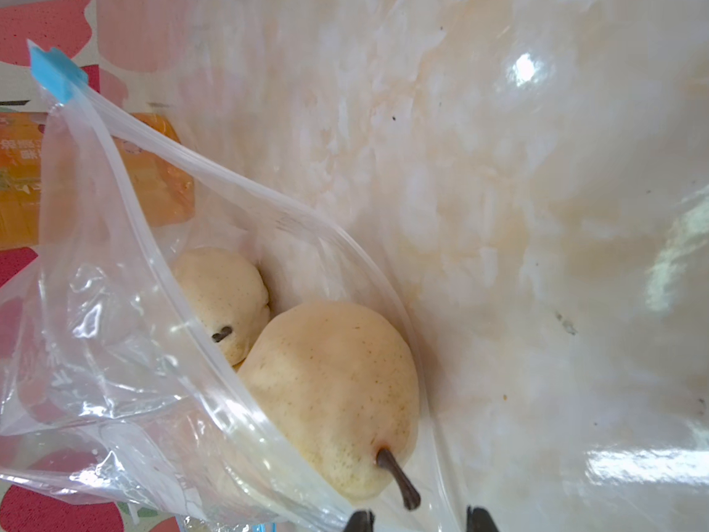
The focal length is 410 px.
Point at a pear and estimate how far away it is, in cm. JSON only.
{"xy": [327, 372], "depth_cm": 13.3}
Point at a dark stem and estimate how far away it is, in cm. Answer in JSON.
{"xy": [384, 459], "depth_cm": 12.4}
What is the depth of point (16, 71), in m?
0.57
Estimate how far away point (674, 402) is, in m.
0.10
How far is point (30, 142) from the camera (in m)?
0.30
